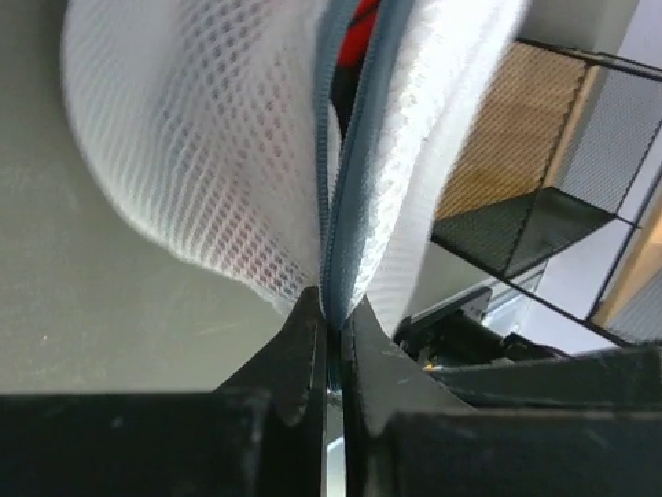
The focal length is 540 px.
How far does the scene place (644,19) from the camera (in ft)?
2.120

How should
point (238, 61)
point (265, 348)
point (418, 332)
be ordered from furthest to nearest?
point (418, 332) > point (238, 61) > point (265, 348)

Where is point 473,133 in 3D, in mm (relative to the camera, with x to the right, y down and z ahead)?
(114, -92, 425)

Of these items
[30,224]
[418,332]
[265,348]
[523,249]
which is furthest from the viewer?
[418,332]

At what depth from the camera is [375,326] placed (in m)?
0.111

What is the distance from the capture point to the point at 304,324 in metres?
0.112

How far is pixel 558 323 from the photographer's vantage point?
0.846m

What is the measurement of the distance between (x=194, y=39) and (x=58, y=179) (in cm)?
10.6

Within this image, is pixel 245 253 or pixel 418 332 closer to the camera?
pixel 245 253

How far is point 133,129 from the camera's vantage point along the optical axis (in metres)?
0.156

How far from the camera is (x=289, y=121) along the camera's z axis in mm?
130

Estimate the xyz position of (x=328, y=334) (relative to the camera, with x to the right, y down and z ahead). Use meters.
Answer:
(0.000, 0.018, 0.111)

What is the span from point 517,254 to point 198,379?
25.2 centimetres

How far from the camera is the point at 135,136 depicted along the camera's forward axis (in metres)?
0.156

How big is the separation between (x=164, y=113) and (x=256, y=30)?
0.037 meters

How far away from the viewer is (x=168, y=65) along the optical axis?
0.484ft

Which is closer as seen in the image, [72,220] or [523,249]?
[72,220]

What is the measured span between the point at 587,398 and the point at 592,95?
53.7cm

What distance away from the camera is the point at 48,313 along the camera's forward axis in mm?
240

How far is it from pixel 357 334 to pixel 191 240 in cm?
6.9

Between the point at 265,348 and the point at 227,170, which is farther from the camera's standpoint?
the point at 227,170

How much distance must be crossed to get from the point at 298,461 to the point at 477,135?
0.414 m

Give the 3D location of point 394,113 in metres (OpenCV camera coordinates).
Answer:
(0.014, -0.029, 0.114)
